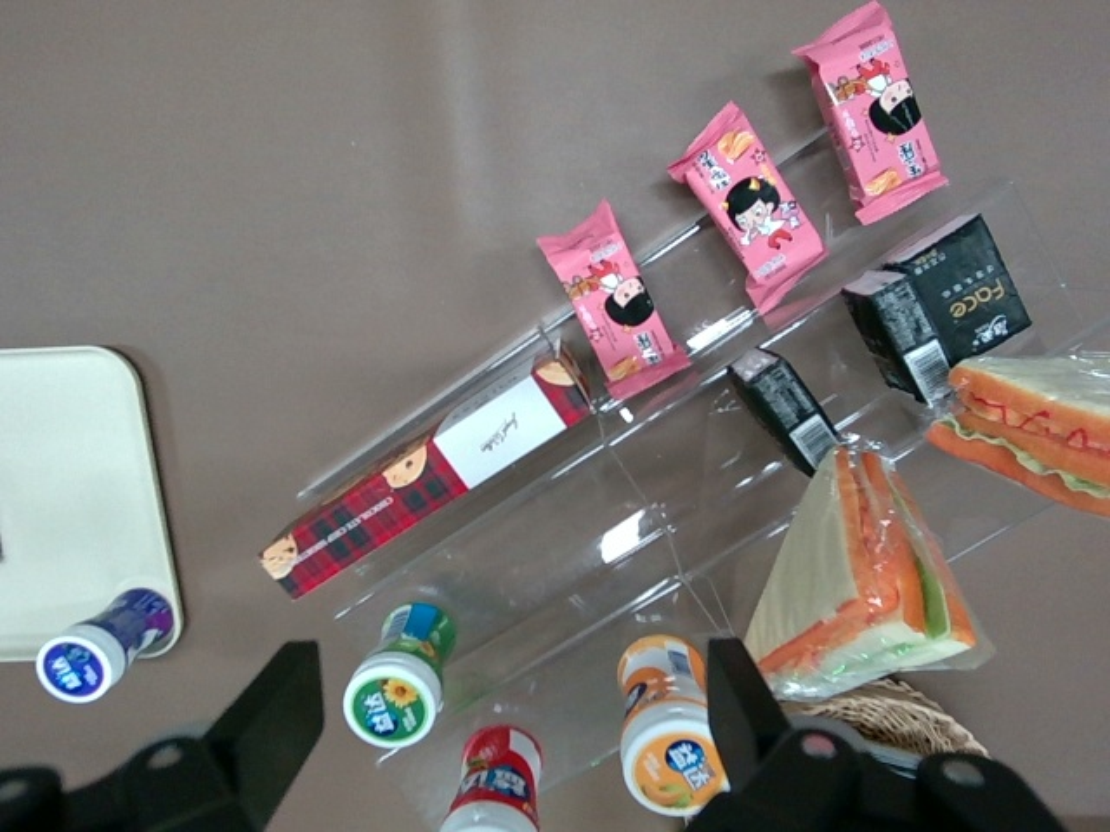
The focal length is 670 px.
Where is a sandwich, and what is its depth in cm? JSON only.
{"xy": [861, 605], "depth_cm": 28.6}
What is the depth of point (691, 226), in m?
0.49
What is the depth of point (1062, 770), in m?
0.58
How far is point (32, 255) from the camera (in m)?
0.51
